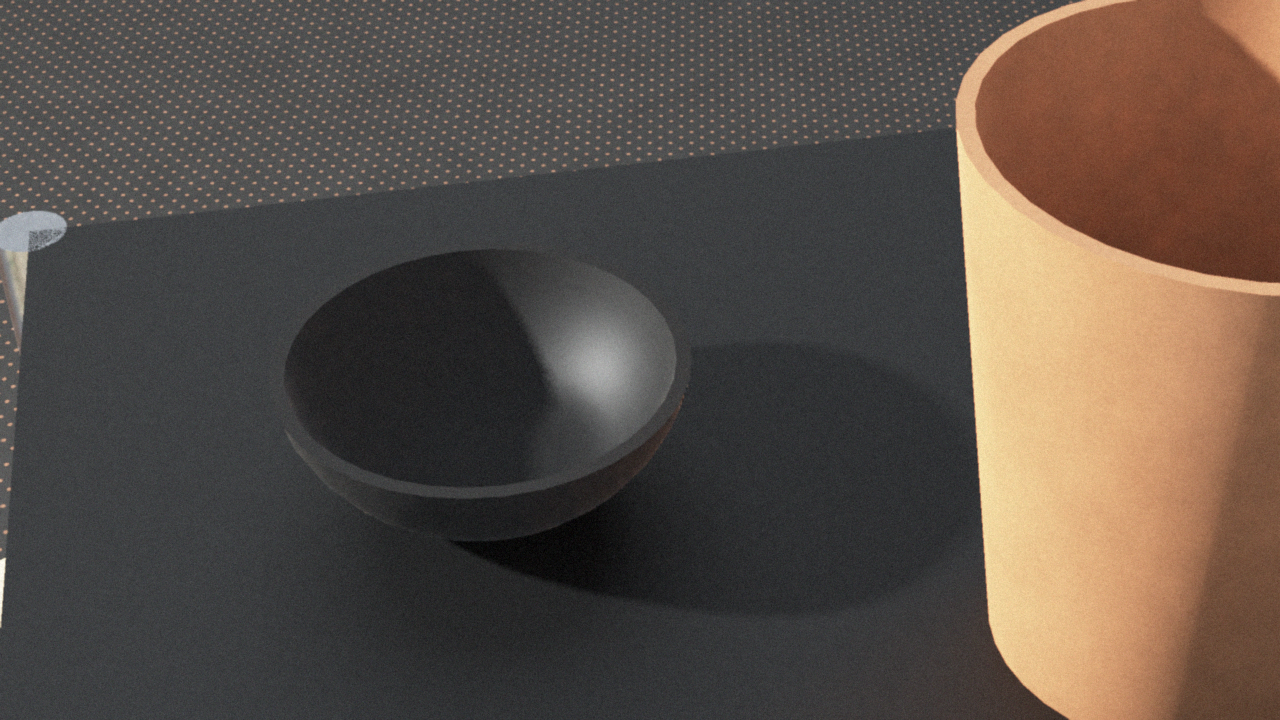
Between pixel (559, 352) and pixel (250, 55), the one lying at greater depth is pixel (250, 55).
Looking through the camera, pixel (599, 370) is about 0.446 meters away.
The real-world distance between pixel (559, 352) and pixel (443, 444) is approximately 0.032 meters.
